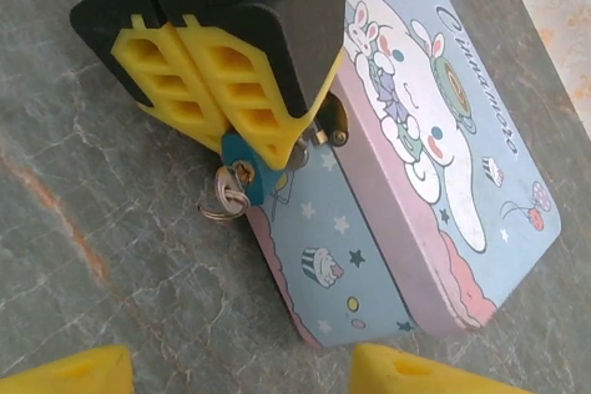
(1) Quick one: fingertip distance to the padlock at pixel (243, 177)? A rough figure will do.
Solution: 7 cm.
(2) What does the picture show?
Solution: A black and yellow gripper is at a padlock with keys on a pastel cartoon tin, which rests on a marbled surface.
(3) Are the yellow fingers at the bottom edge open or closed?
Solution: They are open, with a wide gap between them.
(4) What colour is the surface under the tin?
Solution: Grey-green with brownish veins.
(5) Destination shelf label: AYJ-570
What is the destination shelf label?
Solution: The destination shelf label is AYJ-570.
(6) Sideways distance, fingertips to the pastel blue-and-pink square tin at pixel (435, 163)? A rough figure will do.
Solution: Right: 7 cm.
